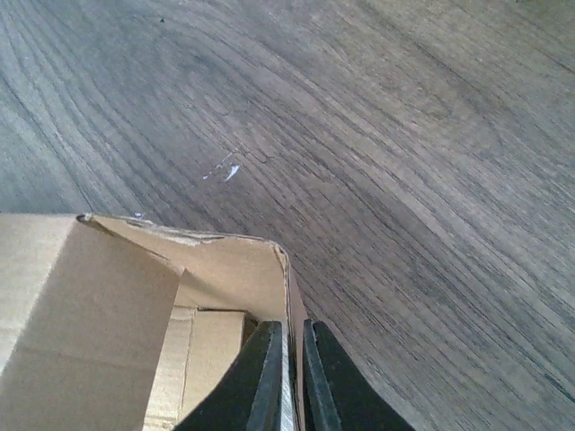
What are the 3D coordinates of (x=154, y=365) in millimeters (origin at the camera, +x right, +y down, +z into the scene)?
(-43, 49, 114)

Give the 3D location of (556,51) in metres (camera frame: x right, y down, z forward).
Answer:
(0.159, -0.097, 0.205)

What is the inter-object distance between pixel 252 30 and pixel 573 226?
0.23 m

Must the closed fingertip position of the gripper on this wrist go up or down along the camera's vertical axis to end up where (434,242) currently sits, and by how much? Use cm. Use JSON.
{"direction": "up", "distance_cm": 2.0}

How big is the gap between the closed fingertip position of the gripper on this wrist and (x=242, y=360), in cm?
2.7

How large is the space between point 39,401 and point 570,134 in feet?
0.84

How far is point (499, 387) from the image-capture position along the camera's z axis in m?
0.16

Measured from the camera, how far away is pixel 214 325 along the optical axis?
169mm

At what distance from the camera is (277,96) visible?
0.23 m

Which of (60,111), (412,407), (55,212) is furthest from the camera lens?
(60,111)

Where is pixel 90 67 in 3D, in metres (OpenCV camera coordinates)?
(-0.147, -0.111, 0.260)

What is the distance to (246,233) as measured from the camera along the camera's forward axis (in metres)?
0.20

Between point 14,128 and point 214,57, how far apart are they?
6.17 inches

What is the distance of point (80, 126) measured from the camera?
0.24 m

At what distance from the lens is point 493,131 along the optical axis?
196 mm

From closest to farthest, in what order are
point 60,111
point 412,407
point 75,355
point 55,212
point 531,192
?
point 75,355 < point 412,407 < point 531,192 < point 55,212 < point 60,111

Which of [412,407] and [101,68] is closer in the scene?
[412,407]

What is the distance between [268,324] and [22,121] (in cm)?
27.1

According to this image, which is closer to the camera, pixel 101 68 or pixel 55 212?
pixel 55 212

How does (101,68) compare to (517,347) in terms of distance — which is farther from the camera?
(101,68)

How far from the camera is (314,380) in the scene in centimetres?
6.7

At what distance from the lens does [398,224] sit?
0.622 feet

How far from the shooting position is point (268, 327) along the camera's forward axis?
8.7 centimetres

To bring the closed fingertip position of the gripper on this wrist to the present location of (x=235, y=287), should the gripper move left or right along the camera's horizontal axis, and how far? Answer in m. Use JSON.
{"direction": "left", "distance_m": 0.022}

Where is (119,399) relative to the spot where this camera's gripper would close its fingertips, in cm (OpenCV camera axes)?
(-5.1, 2.0, 0.8)

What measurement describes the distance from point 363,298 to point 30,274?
142mm

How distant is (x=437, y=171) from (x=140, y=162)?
0.18m
